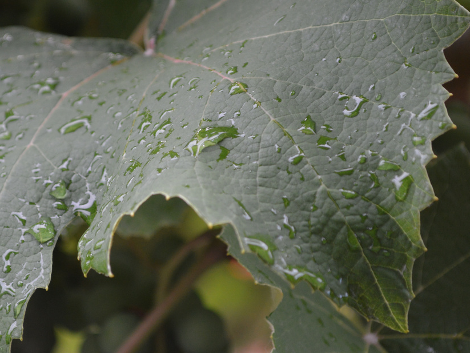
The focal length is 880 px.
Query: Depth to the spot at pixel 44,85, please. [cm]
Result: 19.3
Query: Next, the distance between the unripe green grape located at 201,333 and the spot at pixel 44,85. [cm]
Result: 7.3
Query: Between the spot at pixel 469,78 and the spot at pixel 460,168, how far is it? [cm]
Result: 5.0
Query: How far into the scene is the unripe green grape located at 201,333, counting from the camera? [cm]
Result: 21.8
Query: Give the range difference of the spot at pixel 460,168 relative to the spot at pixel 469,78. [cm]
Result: -4.2
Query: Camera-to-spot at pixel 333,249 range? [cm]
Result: 15.4
